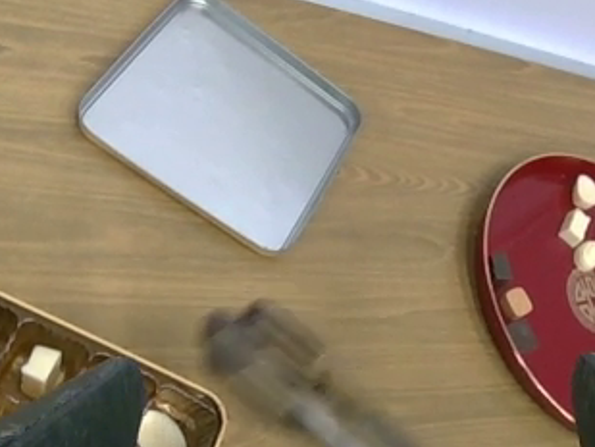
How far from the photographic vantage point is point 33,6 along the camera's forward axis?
59.5 centimetres

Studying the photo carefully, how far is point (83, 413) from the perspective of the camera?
0.394 feet

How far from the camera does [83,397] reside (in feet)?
0.396

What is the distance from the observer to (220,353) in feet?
1.288

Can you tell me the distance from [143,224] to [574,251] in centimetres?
42.3

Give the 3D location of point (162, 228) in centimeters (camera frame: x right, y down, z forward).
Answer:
(-9.6, 0.5, 55.5)

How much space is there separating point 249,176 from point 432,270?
17.7 cm

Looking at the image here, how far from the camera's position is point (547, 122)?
0.808 meters

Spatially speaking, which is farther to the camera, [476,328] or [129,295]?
[476,328]

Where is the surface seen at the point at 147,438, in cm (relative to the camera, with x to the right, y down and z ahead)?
(-9.0, 12.9, 45.2)

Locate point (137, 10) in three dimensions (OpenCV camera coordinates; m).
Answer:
(-0.128, -0.171, 0.637)

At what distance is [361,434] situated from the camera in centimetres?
36.2

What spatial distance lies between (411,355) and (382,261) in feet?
0.272

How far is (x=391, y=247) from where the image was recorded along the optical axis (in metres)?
0.637

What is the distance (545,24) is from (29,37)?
555 millimetres

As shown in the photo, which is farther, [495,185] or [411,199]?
[495,185]

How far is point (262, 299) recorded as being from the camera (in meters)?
0.563

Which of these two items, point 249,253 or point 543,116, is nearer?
point 249,253

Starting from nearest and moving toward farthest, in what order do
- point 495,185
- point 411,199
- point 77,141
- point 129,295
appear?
1. point 129,295
2. point 77,141
3. point 411,199
4. point 495,185

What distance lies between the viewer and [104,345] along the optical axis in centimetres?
43.3

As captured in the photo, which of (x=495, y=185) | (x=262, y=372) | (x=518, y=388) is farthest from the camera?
(x=495, y=185)

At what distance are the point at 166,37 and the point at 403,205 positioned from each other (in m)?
0.242

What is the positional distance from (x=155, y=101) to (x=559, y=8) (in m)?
0.481
